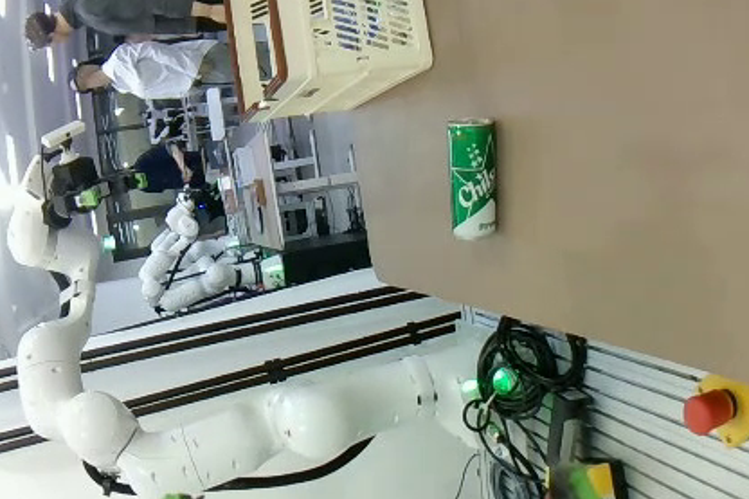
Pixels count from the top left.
Based on the photo, the length of the can is estimated at 13.6 cm.
The can has a width of 5.1 cm.
The can has a depth from the camera of 69.4 cm.
